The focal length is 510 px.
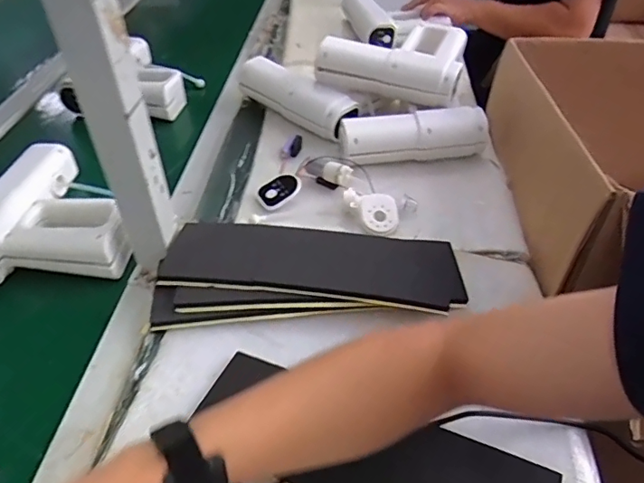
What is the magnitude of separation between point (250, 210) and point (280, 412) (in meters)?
0.367

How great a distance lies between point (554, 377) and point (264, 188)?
0.469m

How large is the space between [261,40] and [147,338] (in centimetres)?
77.5

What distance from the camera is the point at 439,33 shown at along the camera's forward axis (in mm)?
857

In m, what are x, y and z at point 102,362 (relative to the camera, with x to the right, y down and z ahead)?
(-0.209, 0.115, 0.494)

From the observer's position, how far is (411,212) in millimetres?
637

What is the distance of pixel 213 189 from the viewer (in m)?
0.720

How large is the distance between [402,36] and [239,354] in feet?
2.774

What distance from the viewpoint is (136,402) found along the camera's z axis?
1.495ft

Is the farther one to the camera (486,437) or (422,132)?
(422,132)

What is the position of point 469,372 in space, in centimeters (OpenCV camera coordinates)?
(9.6, 8.5, 32.4)

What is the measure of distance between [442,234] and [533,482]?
0.304 meters

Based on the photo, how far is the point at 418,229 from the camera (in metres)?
0.622

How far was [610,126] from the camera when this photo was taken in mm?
1034

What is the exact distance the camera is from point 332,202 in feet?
2.268

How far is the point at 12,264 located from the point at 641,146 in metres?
1.166

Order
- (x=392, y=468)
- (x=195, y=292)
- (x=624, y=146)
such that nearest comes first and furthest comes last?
(x=392, y=468)
(x=195, y=292)
(x=624, y=146)

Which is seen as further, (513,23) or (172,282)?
(513,23)

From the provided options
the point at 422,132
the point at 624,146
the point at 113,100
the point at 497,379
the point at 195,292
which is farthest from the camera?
the point at 624,146

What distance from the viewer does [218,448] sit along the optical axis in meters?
0.311

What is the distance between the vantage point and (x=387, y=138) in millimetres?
731

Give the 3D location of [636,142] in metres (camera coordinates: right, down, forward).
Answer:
(0.679, -0.214, 1.074)
